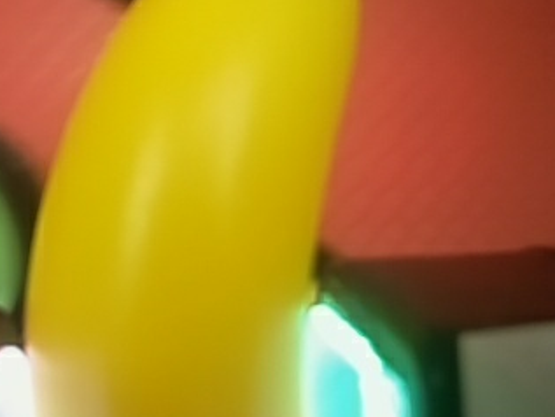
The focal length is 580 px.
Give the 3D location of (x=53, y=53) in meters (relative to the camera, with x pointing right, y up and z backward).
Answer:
(-0.068, 0.047, -0.168)

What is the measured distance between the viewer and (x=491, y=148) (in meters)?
0.209

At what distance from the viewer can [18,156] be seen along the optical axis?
0.544 feet

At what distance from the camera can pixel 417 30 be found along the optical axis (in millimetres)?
195

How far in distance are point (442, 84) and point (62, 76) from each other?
0.410 ft

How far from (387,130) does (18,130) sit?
4.72 inches

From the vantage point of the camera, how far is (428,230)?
0.682 ft

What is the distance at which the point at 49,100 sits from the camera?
170mm

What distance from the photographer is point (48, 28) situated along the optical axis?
166 mm

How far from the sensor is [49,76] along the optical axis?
168 mm

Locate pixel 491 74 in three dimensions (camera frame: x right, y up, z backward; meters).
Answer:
(0.073, 0.045, -0.204)

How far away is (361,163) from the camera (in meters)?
0.198

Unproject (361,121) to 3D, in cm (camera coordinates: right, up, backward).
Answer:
(2.8, 2.8, -19.5)

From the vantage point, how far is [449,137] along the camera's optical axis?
204mm
